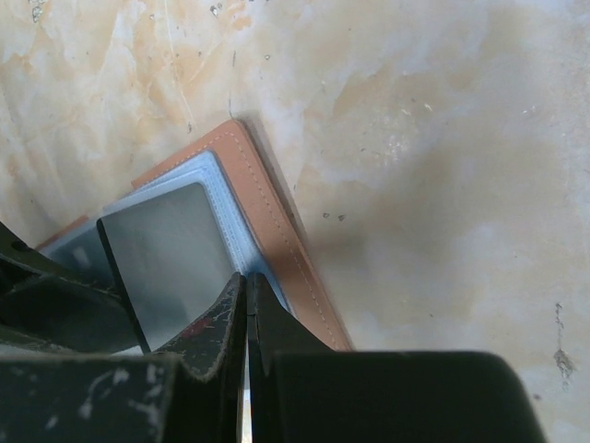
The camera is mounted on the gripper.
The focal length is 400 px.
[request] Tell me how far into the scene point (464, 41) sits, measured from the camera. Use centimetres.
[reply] 10.9 centimetres
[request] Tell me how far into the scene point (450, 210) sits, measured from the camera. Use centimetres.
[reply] 12.1 centimetres
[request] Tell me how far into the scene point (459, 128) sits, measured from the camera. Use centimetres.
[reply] 11.5 centimetres
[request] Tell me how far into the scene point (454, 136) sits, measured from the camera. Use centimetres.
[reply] 11.6 centimetres
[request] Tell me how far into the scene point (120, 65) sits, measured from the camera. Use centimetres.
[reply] 16.1 centimetres
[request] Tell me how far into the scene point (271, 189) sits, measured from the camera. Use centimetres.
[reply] 14.1 centimetres
